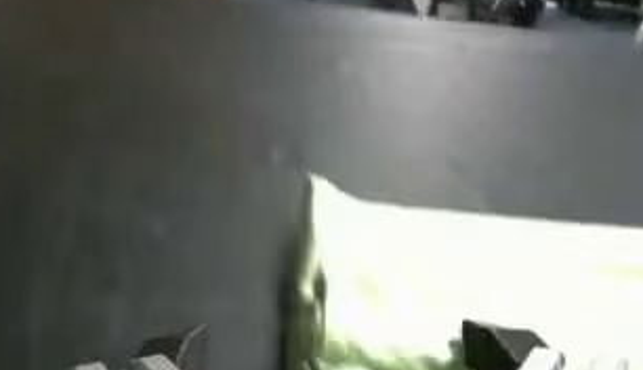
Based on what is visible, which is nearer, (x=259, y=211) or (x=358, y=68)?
(x=259, y=211)

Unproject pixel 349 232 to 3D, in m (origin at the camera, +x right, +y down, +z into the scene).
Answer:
(0.012, 0.020, 0.288)

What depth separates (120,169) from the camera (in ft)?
1.059

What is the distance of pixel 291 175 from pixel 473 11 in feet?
6.913

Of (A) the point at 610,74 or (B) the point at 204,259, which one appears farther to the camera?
(A) the point at 610,74

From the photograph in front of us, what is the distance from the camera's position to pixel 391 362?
0.237 meters

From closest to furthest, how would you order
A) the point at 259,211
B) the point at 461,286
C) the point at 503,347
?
the point at 503,347 < the point at 461,286 < the point at 259,211

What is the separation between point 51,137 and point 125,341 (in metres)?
0.151

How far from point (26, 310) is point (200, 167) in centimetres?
12.0

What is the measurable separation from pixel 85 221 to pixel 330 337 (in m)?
0.118

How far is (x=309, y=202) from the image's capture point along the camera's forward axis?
317 millimetres

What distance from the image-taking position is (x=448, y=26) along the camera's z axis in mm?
577

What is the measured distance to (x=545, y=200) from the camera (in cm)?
35.1

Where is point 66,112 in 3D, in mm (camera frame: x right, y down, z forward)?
(-136, -38, 364)

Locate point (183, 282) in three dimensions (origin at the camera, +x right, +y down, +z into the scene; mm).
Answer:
(-52, 36, 258)

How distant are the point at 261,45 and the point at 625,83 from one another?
0.270 meters

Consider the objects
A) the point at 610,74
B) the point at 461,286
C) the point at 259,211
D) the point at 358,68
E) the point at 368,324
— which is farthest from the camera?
the point at 610,74

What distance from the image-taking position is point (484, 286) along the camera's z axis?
27.1 cm

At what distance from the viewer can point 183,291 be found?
255 millimetres

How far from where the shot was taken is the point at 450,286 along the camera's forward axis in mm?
268

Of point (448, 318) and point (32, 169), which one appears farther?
point (32, 169)

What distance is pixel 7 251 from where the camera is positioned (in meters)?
0.261

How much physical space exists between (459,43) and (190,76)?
0.227 meters
